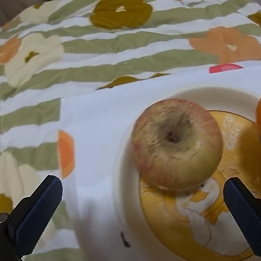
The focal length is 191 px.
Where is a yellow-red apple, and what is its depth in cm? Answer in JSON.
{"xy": [176, 145], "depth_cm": 12.5}
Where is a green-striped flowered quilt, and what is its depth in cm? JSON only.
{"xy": [82, 36], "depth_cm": 62.3}
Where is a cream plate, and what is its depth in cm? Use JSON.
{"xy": [212, 96], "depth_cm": 19.8}
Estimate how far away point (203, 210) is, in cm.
15.2
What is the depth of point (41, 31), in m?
0.648
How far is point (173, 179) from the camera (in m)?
0.124
